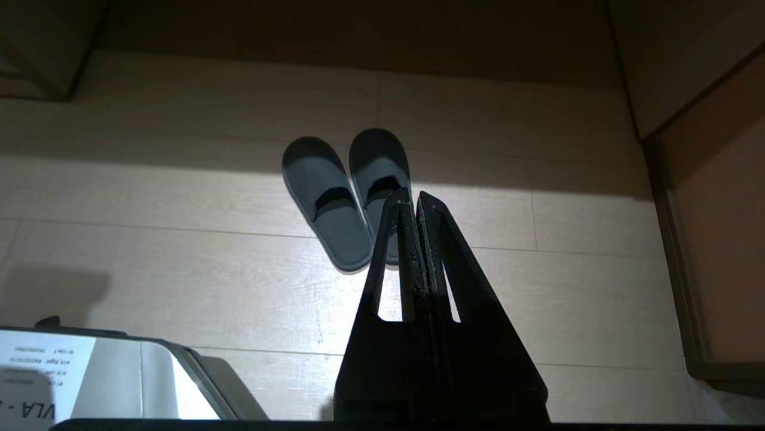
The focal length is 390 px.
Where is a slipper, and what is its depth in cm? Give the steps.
Location: (312, 165)
Endpoints: (296, 139), (360, 267)
Span in pixels = sqrt((360 - 296)^2 + (267 - 139)^2) = 143 px
True span ≈ 27.0 cm
Distance = focal length * true span / span in pixels = 390 * 27.0 / 143 = 73.6 cm
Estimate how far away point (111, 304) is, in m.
0.632
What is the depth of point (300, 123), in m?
0.783
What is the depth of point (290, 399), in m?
0.600
